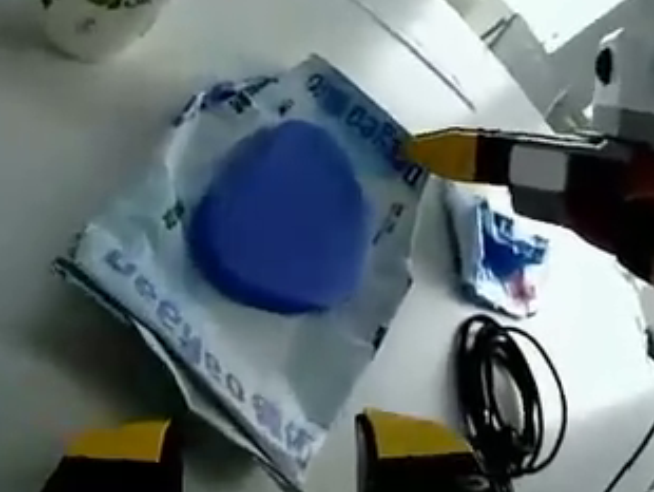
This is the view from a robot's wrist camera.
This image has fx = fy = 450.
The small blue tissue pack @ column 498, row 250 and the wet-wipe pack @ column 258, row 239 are 22.2 cm apart.
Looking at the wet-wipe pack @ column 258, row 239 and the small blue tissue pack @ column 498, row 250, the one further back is the small blue tissue pack.
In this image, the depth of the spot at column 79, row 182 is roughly 12.9 cm.
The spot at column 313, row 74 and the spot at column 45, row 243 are 18.0 cm apart.
